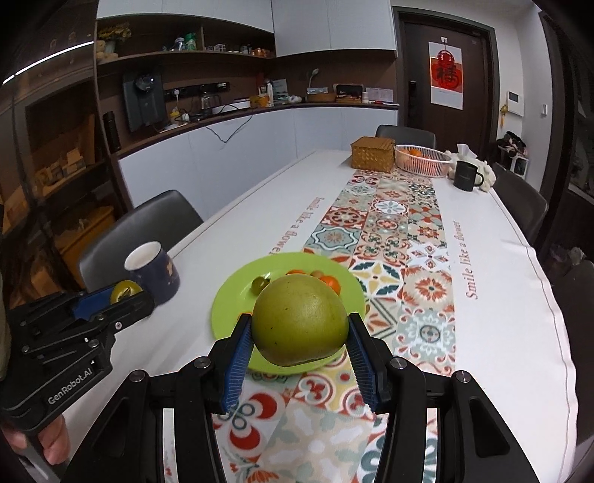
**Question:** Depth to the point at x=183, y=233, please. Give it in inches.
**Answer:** 22.0

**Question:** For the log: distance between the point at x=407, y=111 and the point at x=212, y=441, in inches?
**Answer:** 92.3

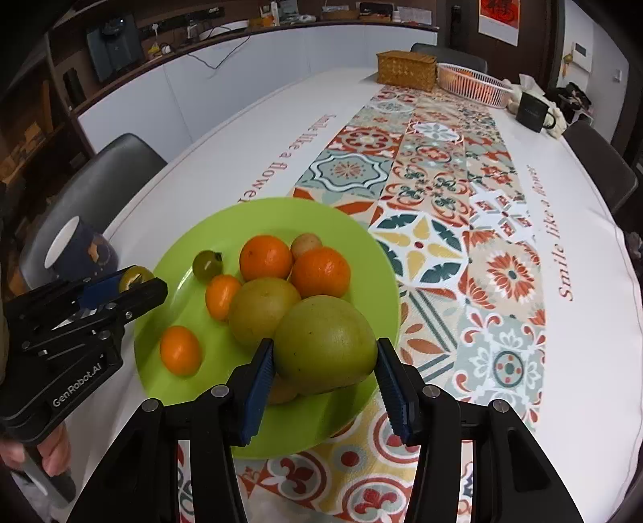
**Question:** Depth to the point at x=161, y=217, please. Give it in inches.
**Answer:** 10.8

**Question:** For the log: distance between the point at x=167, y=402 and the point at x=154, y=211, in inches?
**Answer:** 10.7

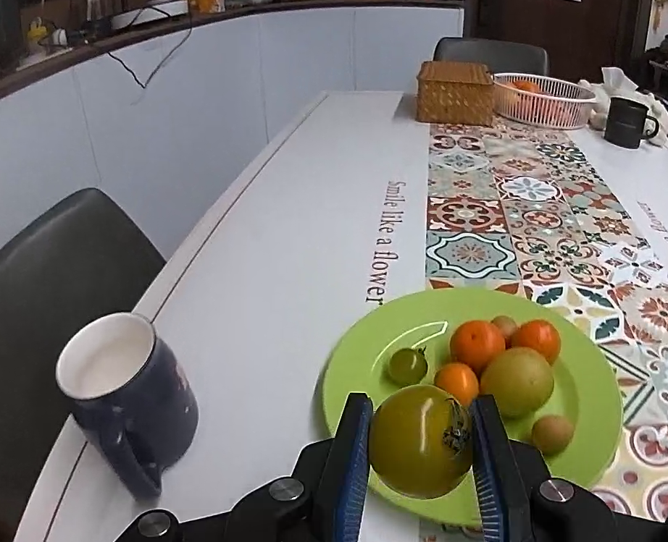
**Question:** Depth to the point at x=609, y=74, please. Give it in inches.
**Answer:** 33.0

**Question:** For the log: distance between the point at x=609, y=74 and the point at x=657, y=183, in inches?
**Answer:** 16.1

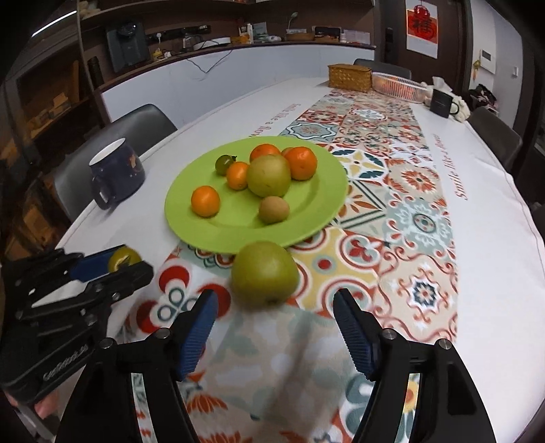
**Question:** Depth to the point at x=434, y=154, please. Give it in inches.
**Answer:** 11.7

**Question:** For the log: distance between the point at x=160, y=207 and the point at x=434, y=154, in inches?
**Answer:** 18.8

